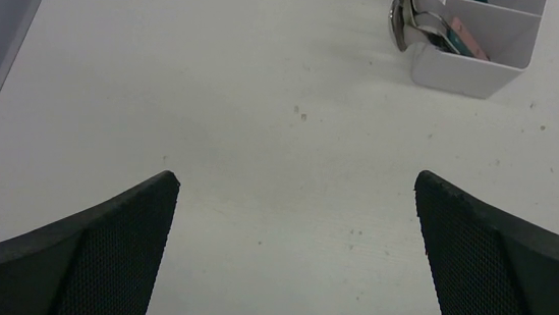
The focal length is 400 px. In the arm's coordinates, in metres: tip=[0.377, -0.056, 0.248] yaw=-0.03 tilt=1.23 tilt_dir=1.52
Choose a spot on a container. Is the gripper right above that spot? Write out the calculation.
Container: at (495, 50)
Where the gripper would land: (285, 257)
Gap right in the image ≈ 0.219 m
Gap up in the image ≈ 0.212 m
Image right, in the arm's axes = (cos(yaw), sin(yaw)) = (cos(-0.03), sin(-0.03)) = (1.000, -0.030)
Image up, in the arm's axes = (-sin(yaw), cos(yaw)) = (0.030, 1.000)
Move = gap right × image right + gap up × image up = 0.219 × (1.000, -0.030) + 0.212 × (0.030, 1.000) = (0.225, 0.205) m
Target = tip + move = (0.377, -0.056) + (0.225, 0.205) = (0.602, 0.149) m
Length of the move = √(0.225² + 0.205²) = 0.304 m
Lined up (within 0.02 m)? 0.304 ≥ 0.02, so no
